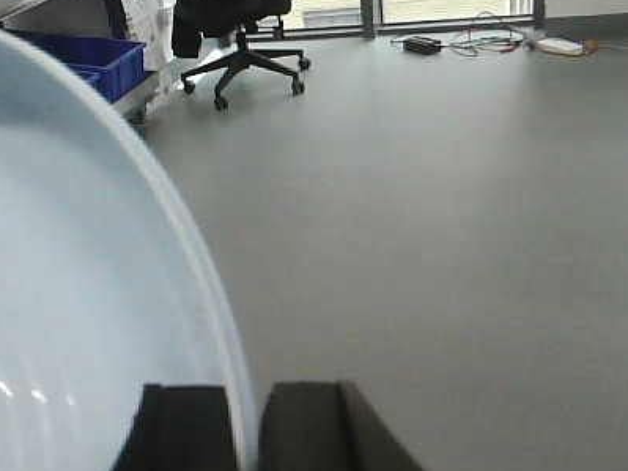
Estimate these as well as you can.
(1) Can you see whether point [498, 394] or point [518, 293] is farther from the camera?
Solution: point [518, 293]
(2) Which one is more distant from the lens: point [353, 359] or point [581, 243]?
Solution: point [581, 243]
(3) Depth of point [477, 188] minus depth of point [48, 467]? Report lengths in feet.
Solution: 7.5 ft
(4) From the camera, how far is point [526, 470]? Report lengths in feet.
Solution: 4.7 ft
